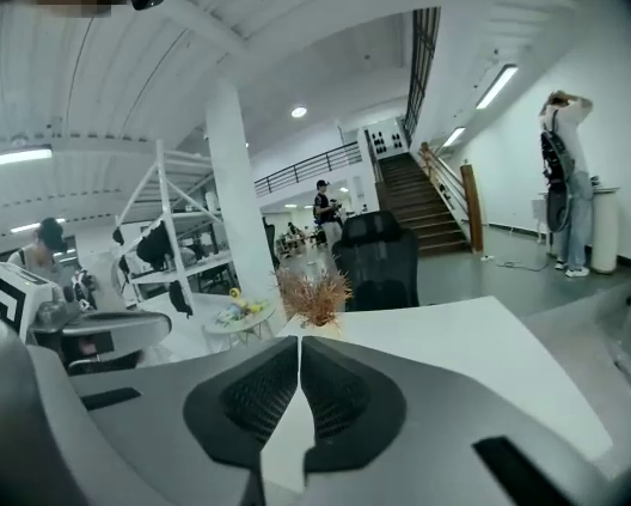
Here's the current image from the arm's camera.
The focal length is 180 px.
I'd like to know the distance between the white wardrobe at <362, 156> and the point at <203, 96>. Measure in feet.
not in the image

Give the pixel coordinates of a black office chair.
<377, 254>

